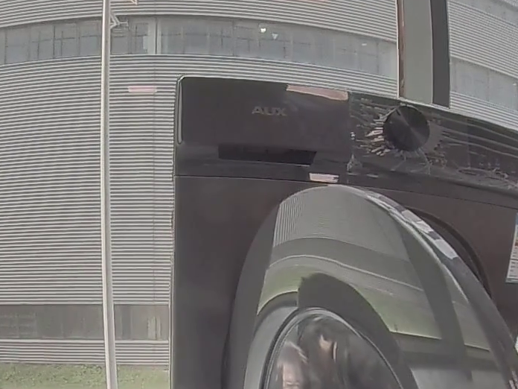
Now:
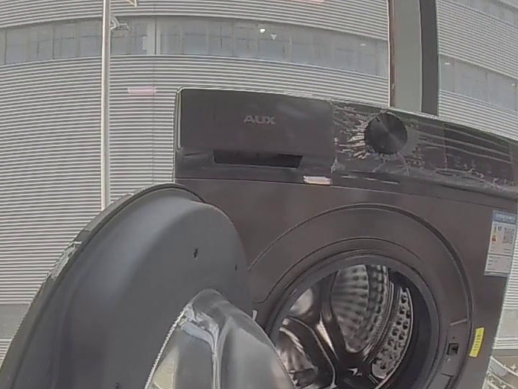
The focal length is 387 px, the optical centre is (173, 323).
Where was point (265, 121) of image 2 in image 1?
[274, 114]
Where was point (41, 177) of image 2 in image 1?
[38, 178]
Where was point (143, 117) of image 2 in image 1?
[143, 116]
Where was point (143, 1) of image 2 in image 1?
[143, 1]
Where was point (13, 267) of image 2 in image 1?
[10, 267]
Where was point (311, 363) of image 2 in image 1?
[316, 375]
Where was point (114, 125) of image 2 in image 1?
[114, 124]
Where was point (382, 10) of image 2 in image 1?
[390, 7]
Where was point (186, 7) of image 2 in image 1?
[188, 3]
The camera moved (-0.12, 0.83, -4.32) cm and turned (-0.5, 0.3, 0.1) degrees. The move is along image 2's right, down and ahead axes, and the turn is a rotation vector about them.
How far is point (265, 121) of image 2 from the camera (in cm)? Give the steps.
Match in image 1: (274, 114)
Lens distortion: too large to triangulate
Estimated depth ~ 46.5 cm
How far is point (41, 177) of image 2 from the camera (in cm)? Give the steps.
Match in image 1: (38, 178)
Lens distortion: too large to triangulate
Estimated depth ~ 111.1 cm
